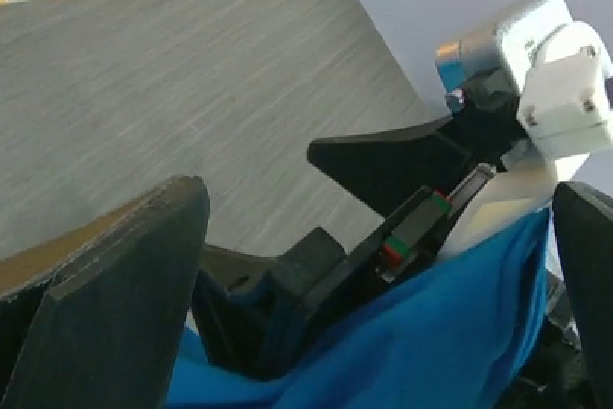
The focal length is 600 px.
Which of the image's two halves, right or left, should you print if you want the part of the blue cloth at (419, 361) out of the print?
left
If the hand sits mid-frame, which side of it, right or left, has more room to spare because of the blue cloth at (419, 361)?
left
